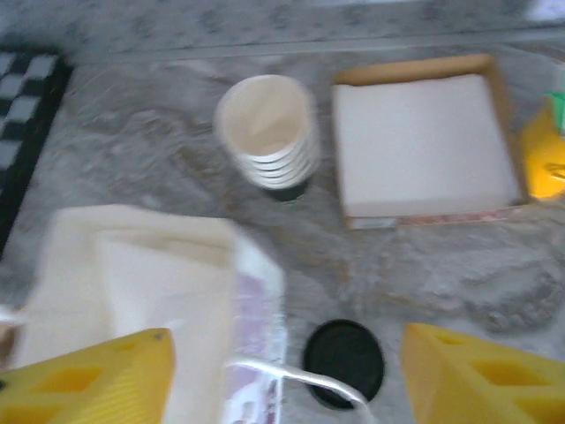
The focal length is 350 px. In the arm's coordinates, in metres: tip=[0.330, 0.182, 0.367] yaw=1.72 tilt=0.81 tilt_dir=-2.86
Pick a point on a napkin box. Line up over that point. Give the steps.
Napkin box: pixel (425, 141)
Going straight down, the gripper lands at: (325, 340)
Error right in the image ≈ 0.144 m
Error up in the image ≈ 0.244 m
Image right, in the arm's axes = (cos(yaw), sin(yaw)) = (cos(1.72), sin(1.72)) = (-0.149, 0.989)
Image up, in the arm's axes = (-sin(yaw), cos(yaw)) = (-0.989, -0.149)
Move = error right × image right + error up × image up = 0.144 × (-0.149, 0.989) + 0.244 × (-0.989, -0.149) = (-0.263, 0.106) m
New position = tip + move = (0.330, 0.182) + (-0.263, 0.106) = (0.067, 0.288) m
Length of the move = √((-0.263)² + 0.106²) = 0.284 m
Lined up to begin with (within 0.02 m)? 0.284 ≥ 0.02, so no
